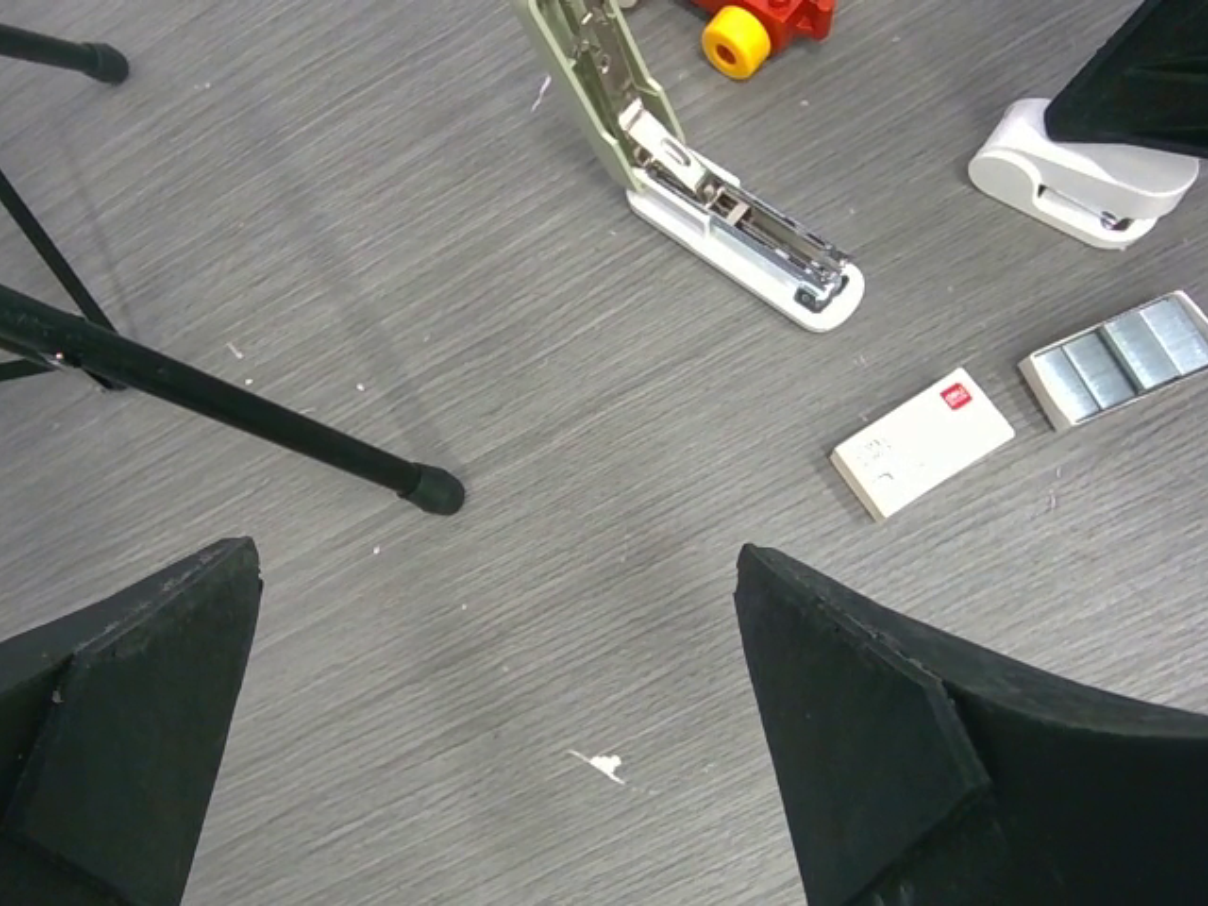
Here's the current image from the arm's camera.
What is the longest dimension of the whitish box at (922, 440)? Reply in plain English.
close to 57 millimetres

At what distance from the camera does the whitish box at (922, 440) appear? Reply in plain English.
293 millimetres.

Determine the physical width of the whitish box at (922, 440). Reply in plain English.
Roughly 31 millimetres.

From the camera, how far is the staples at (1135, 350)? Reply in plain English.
Roughly 285 millimetres.

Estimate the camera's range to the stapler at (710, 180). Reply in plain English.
Roughly 314 millimetres.

